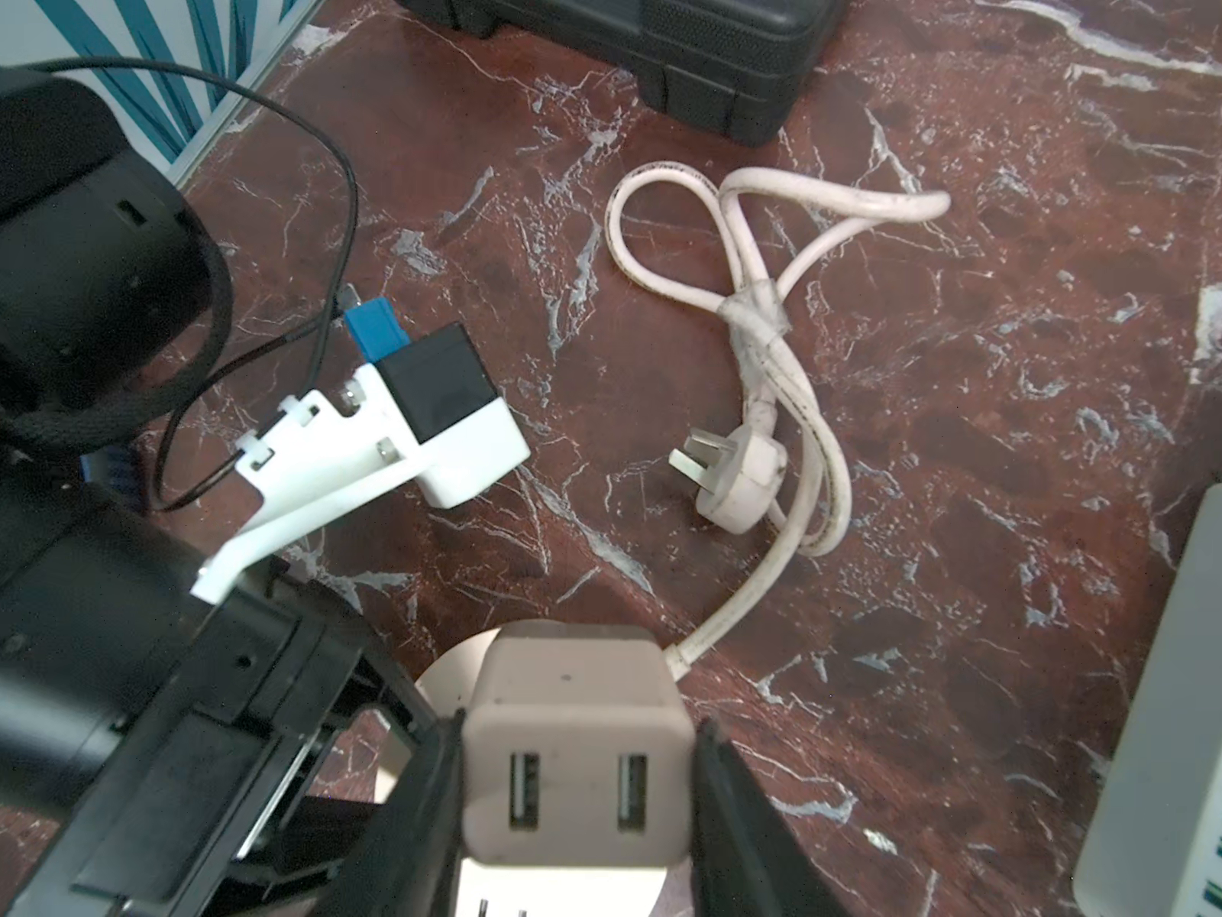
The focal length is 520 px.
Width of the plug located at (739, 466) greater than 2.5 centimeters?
Yep
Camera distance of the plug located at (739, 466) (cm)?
17.9
